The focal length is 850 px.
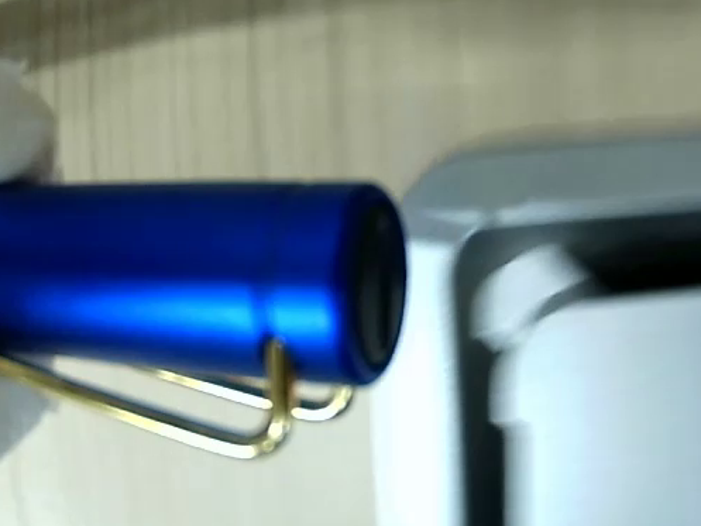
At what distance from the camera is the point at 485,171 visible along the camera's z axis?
10.3cm

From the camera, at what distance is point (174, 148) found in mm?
113

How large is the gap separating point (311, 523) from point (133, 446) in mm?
28

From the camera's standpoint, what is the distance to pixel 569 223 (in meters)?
0.102

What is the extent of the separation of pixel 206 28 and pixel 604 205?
0.192ft

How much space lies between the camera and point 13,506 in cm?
12.0

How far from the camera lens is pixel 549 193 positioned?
0.336ft

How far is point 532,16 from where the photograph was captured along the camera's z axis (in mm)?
103

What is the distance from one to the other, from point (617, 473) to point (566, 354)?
17 millimetres

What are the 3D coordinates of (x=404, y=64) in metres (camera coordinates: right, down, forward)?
(0.007, -0.026, 0.106)

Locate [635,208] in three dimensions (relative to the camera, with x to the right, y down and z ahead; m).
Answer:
(0.036, -0.007, 0.101)

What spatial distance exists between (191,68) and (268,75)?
0.038 feet

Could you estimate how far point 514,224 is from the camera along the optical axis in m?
0.103

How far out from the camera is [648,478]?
0.329 ft

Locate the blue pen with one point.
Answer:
[157,274]
